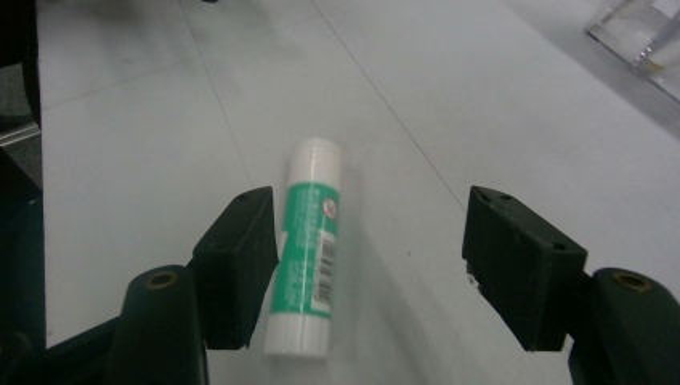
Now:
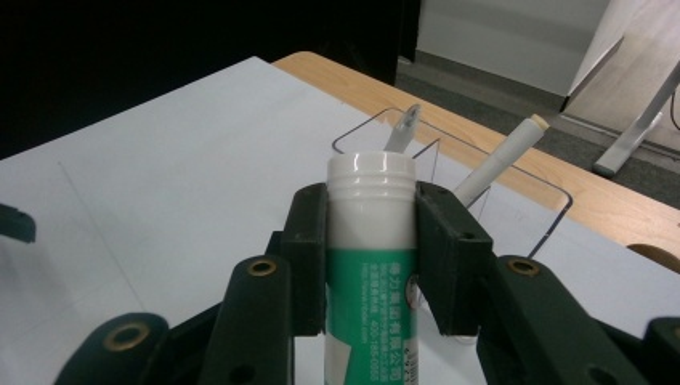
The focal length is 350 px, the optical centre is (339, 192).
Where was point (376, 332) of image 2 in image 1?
moved
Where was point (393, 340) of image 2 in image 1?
moved
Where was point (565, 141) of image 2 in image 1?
out of view
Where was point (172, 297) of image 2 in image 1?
[377, 44]
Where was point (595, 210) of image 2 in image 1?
out of view
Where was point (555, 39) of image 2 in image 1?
out of view
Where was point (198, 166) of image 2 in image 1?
out of view
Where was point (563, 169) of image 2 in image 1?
out of view
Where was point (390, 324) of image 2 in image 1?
moved
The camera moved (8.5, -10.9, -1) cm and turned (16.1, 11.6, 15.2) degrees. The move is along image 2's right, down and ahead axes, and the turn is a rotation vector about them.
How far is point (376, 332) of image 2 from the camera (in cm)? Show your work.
Same point in image 1: it moved, so can't triangulate
Estimated depth: about 7.3 cm
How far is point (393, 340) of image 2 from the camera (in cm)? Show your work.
Same point in image 1: it moved, so can't triangulate
Estimated depth: about 7.4 cm
